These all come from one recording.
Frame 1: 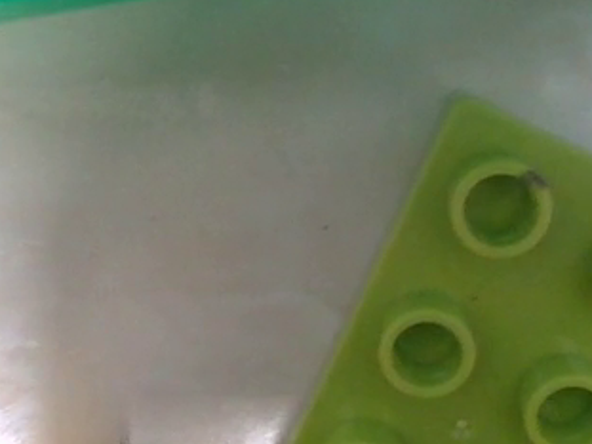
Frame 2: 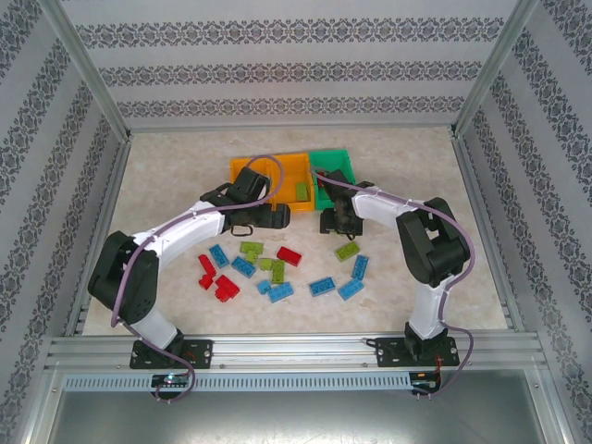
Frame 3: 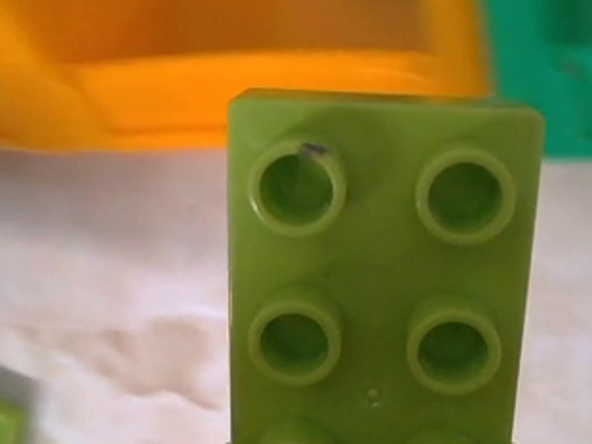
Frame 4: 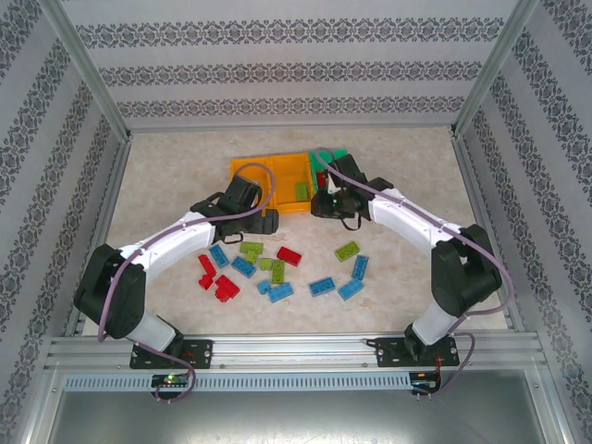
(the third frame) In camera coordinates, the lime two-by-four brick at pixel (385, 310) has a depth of 7.9 cm.
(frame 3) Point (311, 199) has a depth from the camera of 7.8 cm.
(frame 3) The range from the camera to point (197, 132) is 19.3 cm.
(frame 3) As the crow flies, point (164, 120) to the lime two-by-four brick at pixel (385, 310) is 13.1 cm.
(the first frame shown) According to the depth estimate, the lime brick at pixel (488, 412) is 8.5 cm from the camera.
